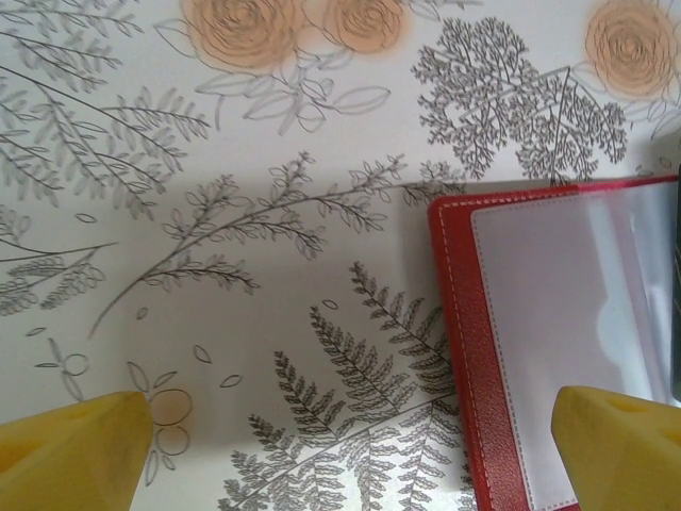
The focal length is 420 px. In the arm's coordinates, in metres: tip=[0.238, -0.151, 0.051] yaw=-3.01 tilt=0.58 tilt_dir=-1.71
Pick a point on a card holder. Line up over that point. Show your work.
Card holder: at (460, 320)
Spot straight below the gripper: (329, 376)
Offset right in the picture: about 0.040 m
Offset up in the picture: about 0.018 m
Picture right, in the arm's axes = (cos(yaw), sin(yaw)) = (cos(-3.01), sin(-3.01)) = (-0.991, -0.131)
Picture up, in the arm's axes = (-sin(yaw), cos(yaw)) = (0.131, -0.991)
Move = offset right * picture right + offset up * picture up = 0.040 * (-0.991, -0.131) + 0.018 * (0.131, -0.991) = (-0.037, -0.023) m
New position = tip + move = (0.238, -0.151) + (-0.037, -0.023) = (0.201, -0.174) m
Distance to move = sqrt((-0.037)^2 + (-0.023)^2) = 0.044 m
Lined up before moving (within 0.02 m)? 0.044 >= 0.02, so no
